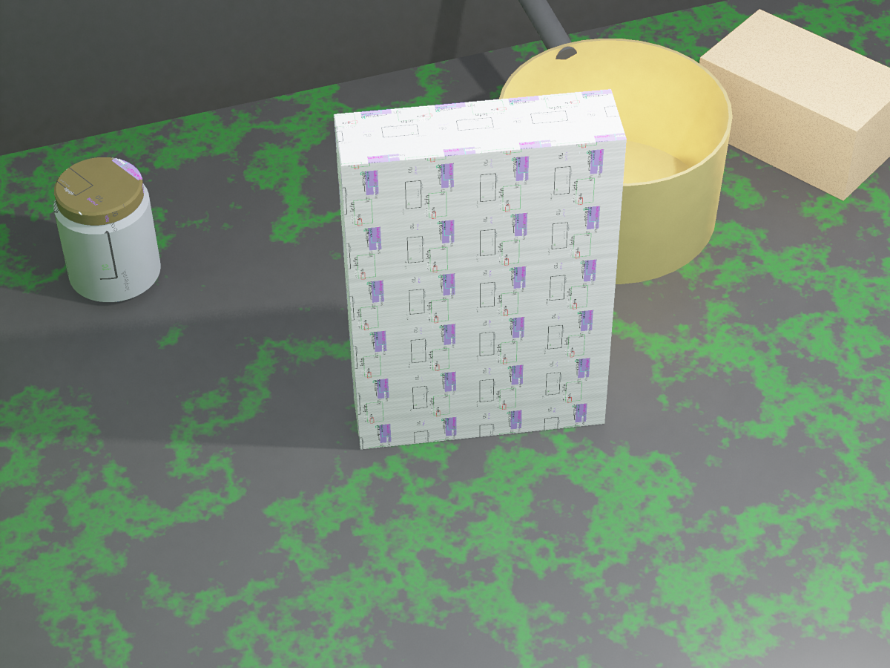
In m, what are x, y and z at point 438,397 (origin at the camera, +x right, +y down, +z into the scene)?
(-0.005, 0.049, 1.416)

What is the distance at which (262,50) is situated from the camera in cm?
178.3

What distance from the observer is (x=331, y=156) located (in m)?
1.700

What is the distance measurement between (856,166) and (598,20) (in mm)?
379

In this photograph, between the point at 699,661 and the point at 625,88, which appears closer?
the point at 699,661

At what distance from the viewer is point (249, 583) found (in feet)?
4.459

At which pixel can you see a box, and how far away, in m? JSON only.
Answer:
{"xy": [480, 264], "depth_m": 1.320}

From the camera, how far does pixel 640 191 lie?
149.8 centimetres

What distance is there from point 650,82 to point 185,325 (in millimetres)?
473

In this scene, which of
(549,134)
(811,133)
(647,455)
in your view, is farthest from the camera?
(811,133)

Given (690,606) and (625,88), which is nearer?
(690,606)

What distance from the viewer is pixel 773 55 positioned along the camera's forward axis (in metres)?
1.665

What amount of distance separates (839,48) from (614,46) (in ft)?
0.700

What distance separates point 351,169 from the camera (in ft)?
4.069

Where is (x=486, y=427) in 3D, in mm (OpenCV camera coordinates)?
(33, 75, 1449)

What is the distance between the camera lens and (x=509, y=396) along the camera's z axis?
142.6 centimetres

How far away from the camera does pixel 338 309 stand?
1.559m

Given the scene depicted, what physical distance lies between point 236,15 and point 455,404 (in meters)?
0.525
